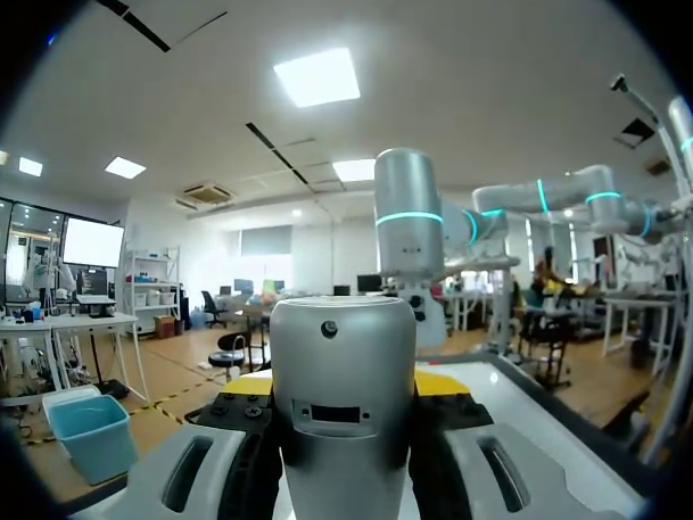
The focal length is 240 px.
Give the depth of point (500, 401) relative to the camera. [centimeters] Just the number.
36.2
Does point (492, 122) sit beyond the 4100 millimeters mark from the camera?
No.
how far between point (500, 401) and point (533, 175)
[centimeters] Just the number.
401.5
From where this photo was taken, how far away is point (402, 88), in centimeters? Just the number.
167.3
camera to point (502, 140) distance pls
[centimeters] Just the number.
219.3
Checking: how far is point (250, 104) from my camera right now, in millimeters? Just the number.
1777
